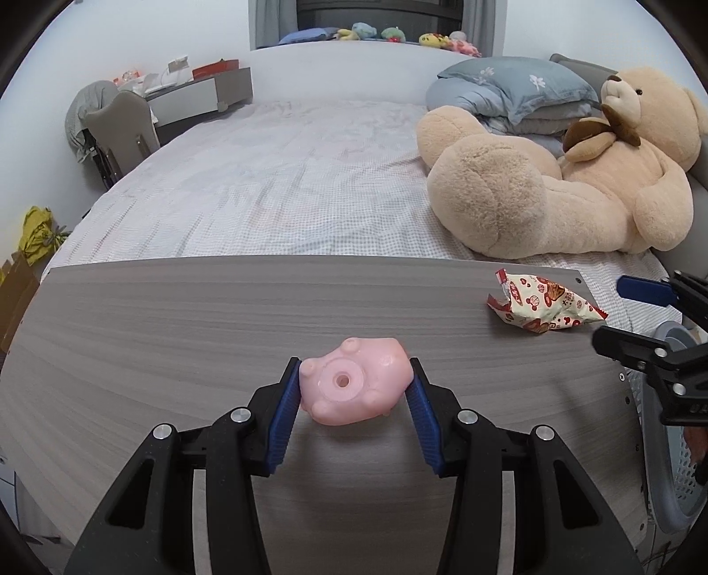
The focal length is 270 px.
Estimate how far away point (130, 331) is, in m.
0.177
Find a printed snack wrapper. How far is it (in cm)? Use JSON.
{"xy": [539, 304], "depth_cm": 16.9}
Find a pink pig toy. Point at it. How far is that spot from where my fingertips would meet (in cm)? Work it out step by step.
Where the fingertips would meet: at (354, 367), depth ≈ 13.1 cm
Pink pig toy: at (359, 380), depth ≈ 9.9 cm
Forward = object depth - fingertip depth = 9.9 - 13.1 = -3.2 cm
Right of the fingertips ≈ 0.2 cm
Down from the fingertips ≈ -0.3 cm
Distance = √(forward² + right² + down²) = √((-3.2)² + 0.2² + (-0.3)²) = 3.2 cm
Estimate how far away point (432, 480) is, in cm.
12.3
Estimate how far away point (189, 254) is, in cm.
38.1
